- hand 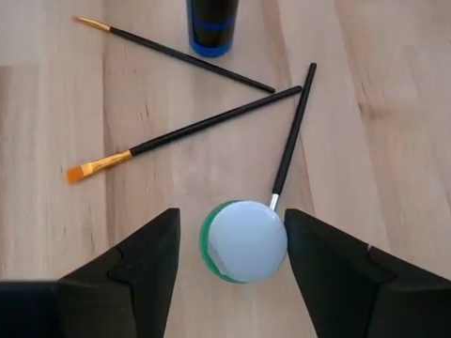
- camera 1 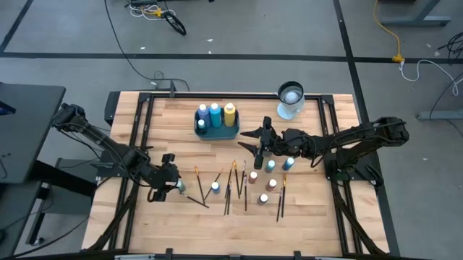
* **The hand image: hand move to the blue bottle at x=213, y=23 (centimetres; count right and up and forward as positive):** [-1, +8, +11]
